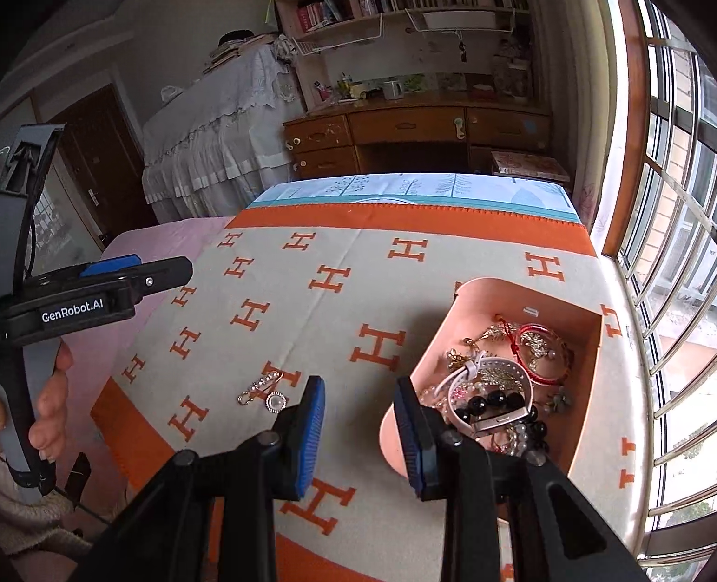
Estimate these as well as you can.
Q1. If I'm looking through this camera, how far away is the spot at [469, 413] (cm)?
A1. 18.2 cm

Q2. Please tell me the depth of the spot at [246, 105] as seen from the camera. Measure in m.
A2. 1.160 m

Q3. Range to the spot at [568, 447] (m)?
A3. 0.125 m

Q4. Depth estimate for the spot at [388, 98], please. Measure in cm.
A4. 105.8 cm

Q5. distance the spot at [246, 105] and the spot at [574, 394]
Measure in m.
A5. 1.627 m

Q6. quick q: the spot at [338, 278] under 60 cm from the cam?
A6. Yes

